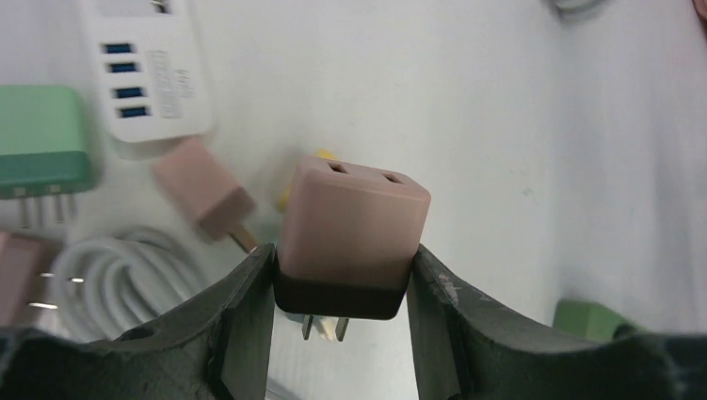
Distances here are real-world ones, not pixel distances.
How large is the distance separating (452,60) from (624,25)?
25.6cm

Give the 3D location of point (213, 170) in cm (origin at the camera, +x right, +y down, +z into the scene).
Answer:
(-6.6, -1.4, 19.0)

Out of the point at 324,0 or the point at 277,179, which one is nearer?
the point at 277,179

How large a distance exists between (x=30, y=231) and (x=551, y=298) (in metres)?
0.344

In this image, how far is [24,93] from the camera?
17.4 cm

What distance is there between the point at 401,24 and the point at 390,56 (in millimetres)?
31

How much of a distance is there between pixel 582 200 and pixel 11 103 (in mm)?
399

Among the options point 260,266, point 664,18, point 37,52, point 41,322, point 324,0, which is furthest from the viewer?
point 664,18

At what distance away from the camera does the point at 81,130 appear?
18.1 cm

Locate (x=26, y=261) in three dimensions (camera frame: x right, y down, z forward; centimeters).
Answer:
(-13.7, 2.6, 16.7)

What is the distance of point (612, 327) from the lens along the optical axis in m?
0.307

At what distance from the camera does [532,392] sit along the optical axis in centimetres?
5.2

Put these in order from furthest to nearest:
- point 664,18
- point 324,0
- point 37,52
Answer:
point 664,18 > point 324,0 > point 37,52

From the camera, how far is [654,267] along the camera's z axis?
15.36 inches

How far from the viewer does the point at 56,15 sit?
20.4 cm

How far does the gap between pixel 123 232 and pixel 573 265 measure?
33.4 cm

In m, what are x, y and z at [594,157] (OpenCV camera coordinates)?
(0.223, -0.039, 0.378)

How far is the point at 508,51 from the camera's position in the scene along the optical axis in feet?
1.149

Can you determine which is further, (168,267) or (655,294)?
(655,294)

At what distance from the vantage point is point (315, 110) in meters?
0.261

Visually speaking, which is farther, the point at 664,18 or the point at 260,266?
the point at 664,18

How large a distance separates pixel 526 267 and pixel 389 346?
5.29 inches

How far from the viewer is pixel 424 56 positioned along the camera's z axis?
12.13 inches
